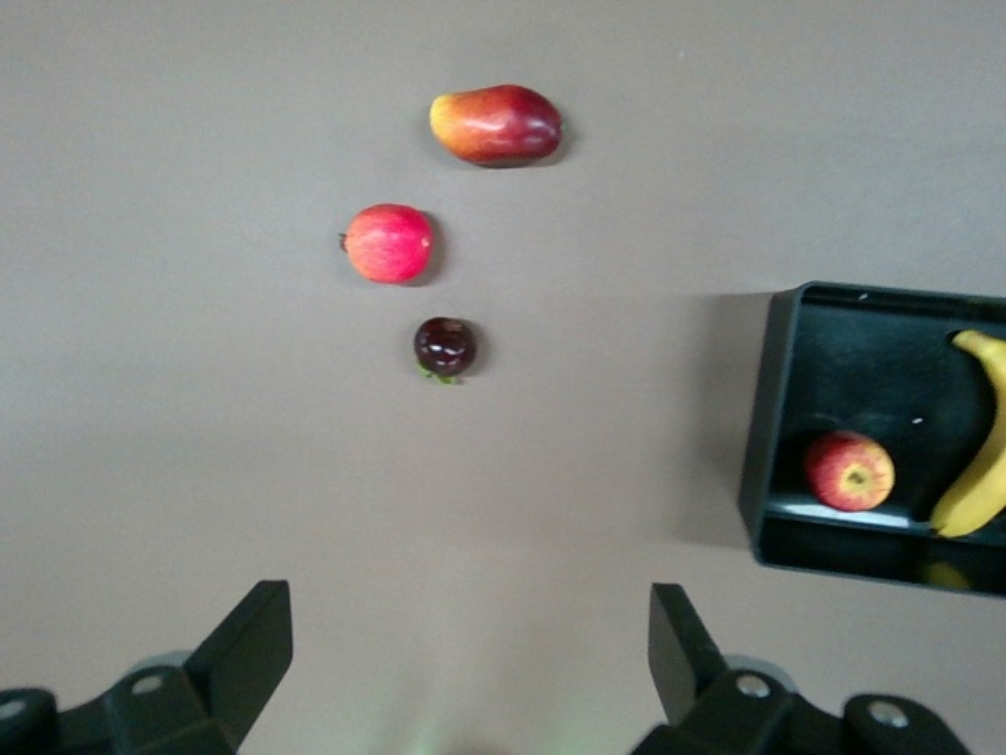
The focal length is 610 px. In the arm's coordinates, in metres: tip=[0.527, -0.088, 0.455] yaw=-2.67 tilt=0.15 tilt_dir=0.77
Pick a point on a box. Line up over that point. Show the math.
Box: pixel (764, 449)
Going straight down, the gripper lands at: (562, 385)
Error right in the picture: about 0.178 m
Error up in the picture: about -0.045 m
Picture right, in the arm's axes = (cos(yaw), sin(yaw)) = (cos(-2.67), sin(-2.67)) = (-0.891, -0.454)
Picture up, in the arm's axes = (-sin(yaw), cos(yaw)) = (0.454, -0.891)
Move = error right * picture right + error up * picture up = 0.178 * (-0.891, -0.454) + (-0.045) * (0.454, -0.891) = (-0.179, -0.041) m
Goal = tip + move = (0.527, -0.088) + (-0.179, -0.041) = (0.348, -0.129) m
Distance to move = sqrt((-0.179)^2 + (-0.041)^2) = 0.184 m
Lined up already (within 0.02 m)? 0.184 >= 0.02, so no
